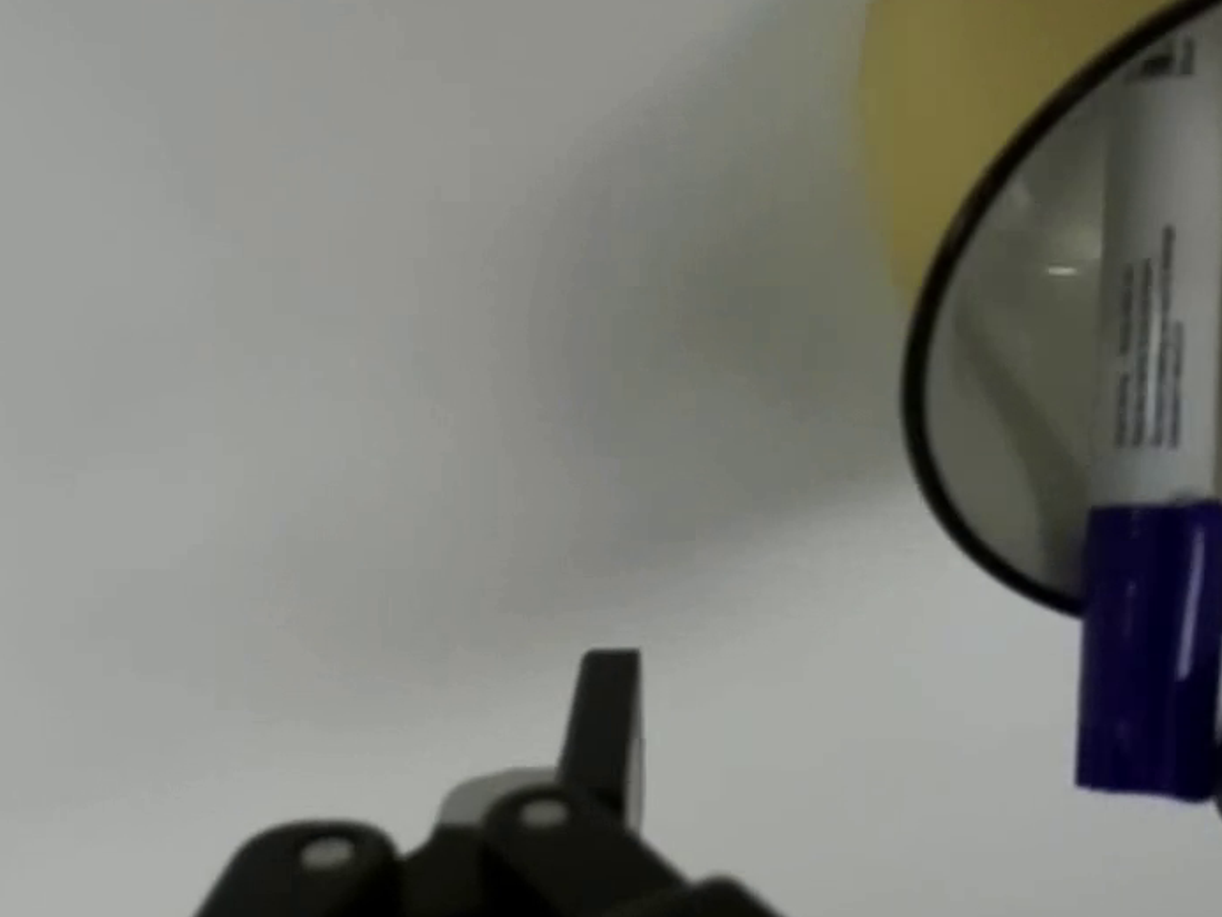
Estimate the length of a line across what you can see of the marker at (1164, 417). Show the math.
Actual span ≈ 1.6 cm
Edge pixels: (1096, 414), (1217, 421)
Span in the image = √((1217 − 1096)² + (421 − 414)²) = 121 px
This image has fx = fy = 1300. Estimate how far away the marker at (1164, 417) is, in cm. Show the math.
Distance from the camera = focal length × actual span ÷ span in the image = 1300 × 1.6 ÷ 121 = 17.2 cm
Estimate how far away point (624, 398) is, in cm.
26.2
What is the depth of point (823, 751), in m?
0.352
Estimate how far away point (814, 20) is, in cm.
21.0
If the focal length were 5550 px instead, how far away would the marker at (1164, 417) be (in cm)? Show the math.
Distance from the camera = focal length × actual span ÷ span in the image = 5550 × 1.6 ÷ 121 = 73.4 cm
